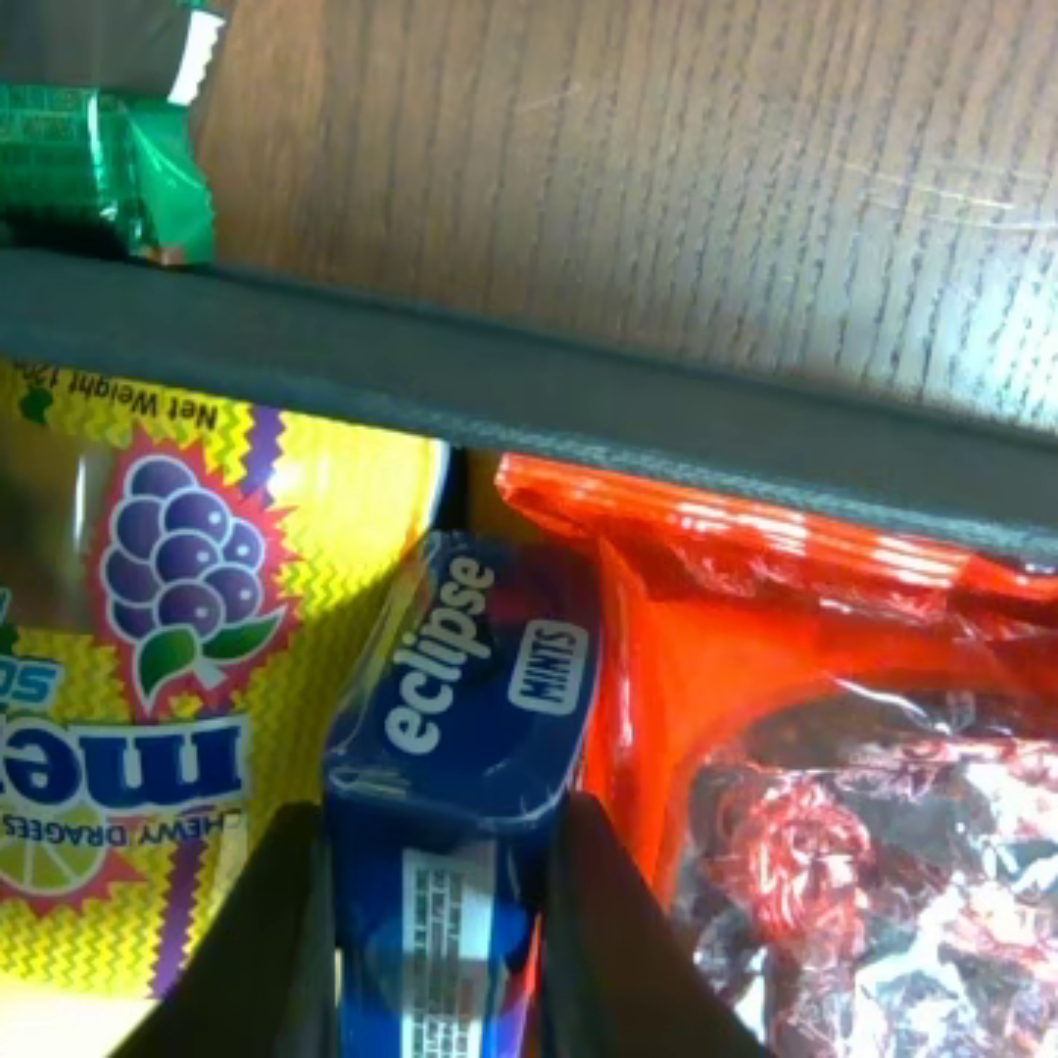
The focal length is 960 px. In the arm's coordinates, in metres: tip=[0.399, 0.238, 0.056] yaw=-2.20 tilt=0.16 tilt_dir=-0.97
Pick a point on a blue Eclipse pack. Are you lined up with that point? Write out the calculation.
Blue Eclipse pack: at (459, 730)
Going straight down, the gripper lands at: (418, 874)
Error right in the picture ≈ 0.004 m
Error up in the picture ≈ 0.019 m
Picture right, in the arm's axes = (cos(yaw), sin(yaw)) = (cos(-2.20), sin(-2.20)) = (-0.589, -0.808)
Picture up, in the arm's axes = (-sin(yaw), cos(yaw)) = (0.808, -0.589)
Move = error right · picture right + error up · picture up = 0.004 · (-0.589, -0.808) + 0.019 · (0.808, -0.589) = (0.013, -0.014) m
New position = tip + move = (0.399, 0.238) + (0.013, -0.014) = (0.412, 0.224) m
Distance to move = √(0.013² + (-0.014)²) = 0.019 m
Lined up (within 0.02 m)? 0.019 < 0.02, so yes
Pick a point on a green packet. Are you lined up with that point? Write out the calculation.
Green packet: at (39, 151)
Going straight down, the gripper lands at: (418, 874)
Error right in the picture ≈ -0.045 m
Error up in the picture ≈ 0.072 m
Picture right, in the arm's axes = (cos(yaw), sin(yaw)) = (cos(-2.20), sin(-2.20)) = (-0.589, -0.808)
Picture up, in the arm's axes = (-sin(yaw), cos(yaw)) = (0.808, -0.589)
Move = error right · picture right + error up · picture up = -0.045 · (-0.589, -0.808) + 0.072 · (0.808, -0.589) = (0.085, -0.006) m
New position = tip + move = (0.399, 0.238) + (0.085, -0.006) = (0.484, 0.232) m
Distance to move = √(0.085² + (-0.006)²) = 0.085 m
Lined up (within 0.02 m)? 0.085 ≥ 0.02, so no
